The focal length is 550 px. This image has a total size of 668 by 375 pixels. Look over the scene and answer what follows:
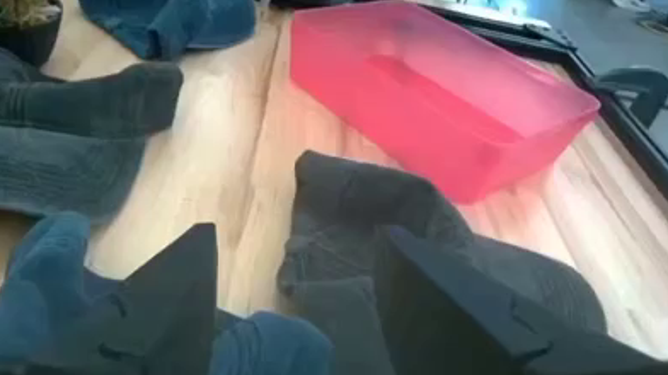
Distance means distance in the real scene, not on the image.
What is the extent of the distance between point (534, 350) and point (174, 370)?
0.041m

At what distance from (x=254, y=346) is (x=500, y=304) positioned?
7.85 inches

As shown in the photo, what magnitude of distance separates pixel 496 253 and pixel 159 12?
1.416 ft

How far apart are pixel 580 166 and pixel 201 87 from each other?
380 mm

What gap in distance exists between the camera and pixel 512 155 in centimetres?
44.9

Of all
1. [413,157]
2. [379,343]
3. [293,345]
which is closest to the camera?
[293,345]

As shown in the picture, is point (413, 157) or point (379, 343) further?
point (413, 157)

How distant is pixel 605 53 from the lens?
3.530m

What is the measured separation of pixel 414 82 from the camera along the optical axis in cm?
64.1

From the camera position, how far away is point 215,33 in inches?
23.32

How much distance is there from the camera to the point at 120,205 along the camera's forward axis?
1.198ft

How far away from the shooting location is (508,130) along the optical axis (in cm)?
59.2

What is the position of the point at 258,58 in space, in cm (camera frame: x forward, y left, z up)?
(59.9, 8.4, 14.2)

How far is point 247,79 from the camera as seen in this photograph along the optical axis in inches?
21.95

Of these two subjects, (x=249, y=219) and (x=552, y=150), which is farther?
(x=552, y=150)

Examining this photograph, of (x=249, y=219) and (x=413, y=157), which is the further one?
(x=413, y=157)

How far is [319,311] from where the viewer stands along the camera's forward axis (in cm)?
31.0

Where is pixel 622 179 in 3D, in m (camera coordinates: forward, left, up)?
(0.585, -0.277, 0.009)

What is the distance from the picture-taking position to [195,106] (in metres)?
0.493

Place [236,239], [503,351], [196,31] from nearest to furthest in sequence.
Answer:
[503,351] < [236,239] < [196,31]

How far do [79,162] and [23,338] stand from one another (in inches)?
6.03

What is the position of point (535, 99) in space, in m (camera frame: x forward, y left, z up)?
(0.569, -0.193, 0.087)

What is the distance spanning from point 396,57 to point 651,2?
463.8 centimetres
